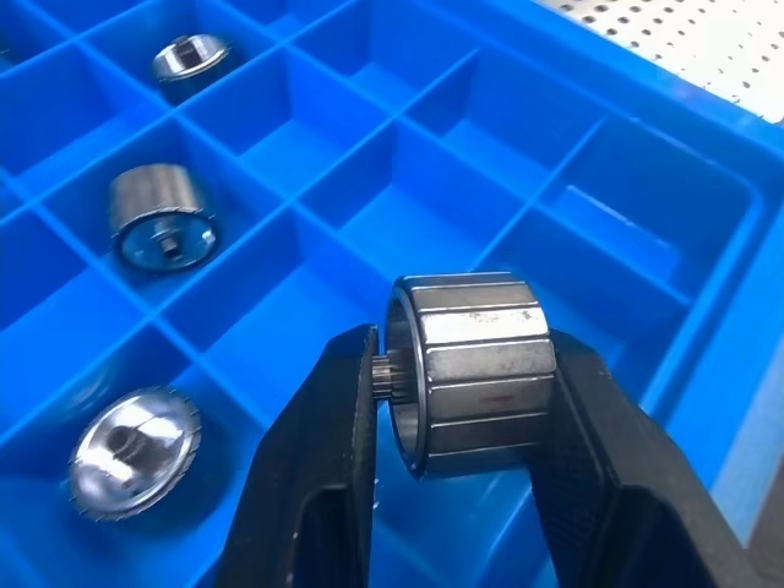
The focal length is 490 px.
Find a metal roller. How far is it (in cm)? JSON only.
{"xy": [463, 374], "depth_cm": 7.4}
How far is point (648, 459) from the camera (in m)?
0.060
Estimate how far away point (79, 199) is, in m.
0.153
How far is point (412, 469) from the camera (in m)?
0.081
